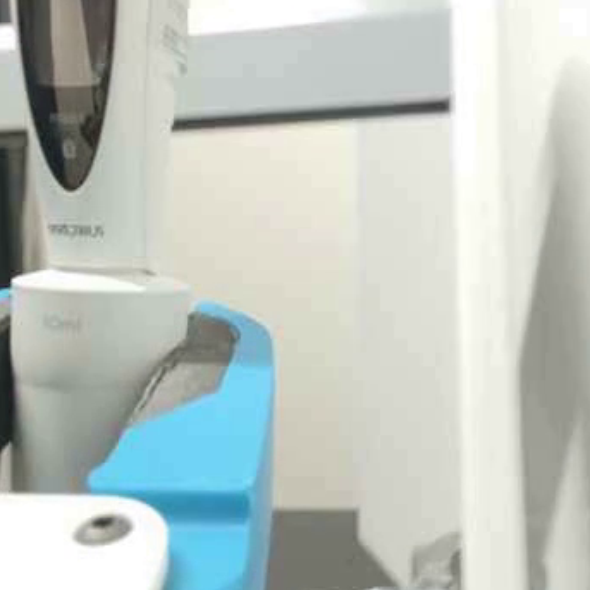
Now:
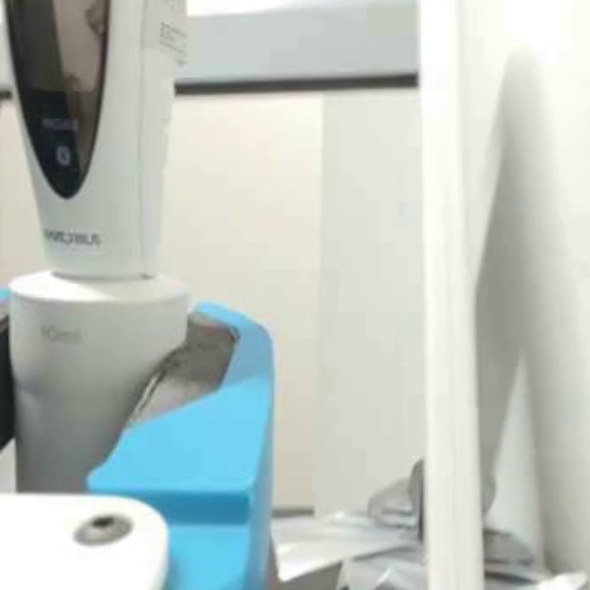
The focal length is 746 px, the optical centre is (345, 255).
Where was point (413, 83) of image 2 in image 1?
[445, 106]
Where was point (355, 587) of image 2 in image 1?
out of view
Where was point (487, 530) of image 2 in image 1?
out of view
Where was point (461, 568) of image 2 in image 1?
out of view
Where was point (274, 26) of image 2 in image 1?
[283, 44]
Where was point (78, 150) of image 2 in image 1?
moved
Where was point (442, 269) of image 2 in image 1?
[481, 337]
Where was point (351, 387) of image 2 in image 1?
[392, 411]
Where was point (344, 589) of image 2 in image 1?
out of view
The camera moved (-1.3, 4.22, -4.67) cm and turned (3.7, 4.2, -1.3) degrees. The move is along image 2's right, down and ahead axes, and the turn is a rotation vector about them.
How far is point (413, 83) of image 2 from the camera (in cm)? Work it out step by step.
Match in image 1: (445, 106)
Lens distortion: small
With the camera's turn undone = (445, 106) rotated by (-3.7, -4.2, 1.3) degrees = (392, 158)
Disparity in y = 158 - 83 = 75 px
Pixels from centre = 158 - 255 = -97 px
Depth = (focal length * move down - pixels from centre * move ahead) / disparity = (746 * 4.22 - (-97) * (-4.67)) / 75 = (3148.12 - 452.99) / 75 = 2695.13 / 75 = 35.9 cm
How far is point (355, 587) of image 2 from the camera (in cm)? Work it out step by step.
Match in image 1: out of view, so can't triangulate
Depth: about 30.2 cm
